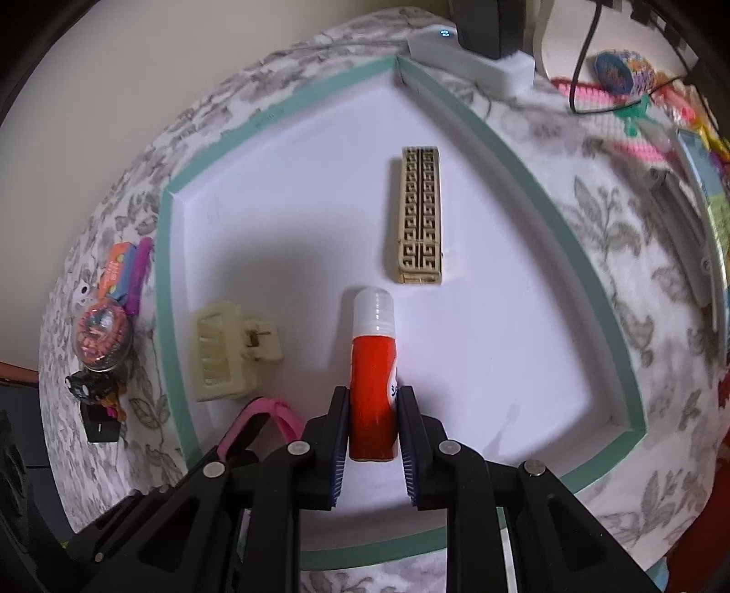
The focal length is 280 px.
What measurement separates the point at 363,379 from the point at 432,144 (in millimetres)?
149

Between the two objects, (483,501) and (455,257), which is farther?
(455,257)

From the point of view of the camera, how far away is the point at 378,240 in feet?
0.484

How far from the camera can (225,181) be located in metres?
0.193

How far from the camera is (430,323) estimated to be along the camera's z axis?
133 millimetres

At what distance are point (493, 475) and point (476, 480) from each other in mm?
11

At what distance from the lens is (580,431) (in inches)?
4.13

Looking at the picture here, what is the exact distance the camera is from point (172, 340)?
0.153 meters

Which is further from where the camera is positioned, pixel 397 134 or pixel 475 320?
pixel 397 134

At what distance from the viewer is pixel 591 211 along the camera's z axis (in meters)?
0.122

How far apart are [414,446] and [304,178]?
0.569ft

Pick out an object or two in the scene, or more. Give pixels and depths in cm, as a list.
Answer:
- white cap (374, 314): 12.1 cm
- pink watch (269, 413): 12.6 cm
- gold patterned bar clip (420, 219): 12.7 cm

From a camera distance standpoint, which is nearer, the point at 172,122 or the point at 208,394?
the point at 208,394

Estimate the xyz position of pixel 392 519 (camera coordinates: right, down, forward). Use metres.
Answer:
(0.011, 0.102, 0.119)

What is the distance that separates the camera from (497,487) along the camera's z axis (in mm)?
63

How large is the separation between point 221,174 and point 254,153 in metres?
0.036

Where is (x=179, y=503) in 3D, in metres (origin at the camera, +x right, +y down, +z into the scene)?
(-0.049, 0.047, 0.049)

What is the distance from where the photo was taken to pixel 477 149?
13.9cm
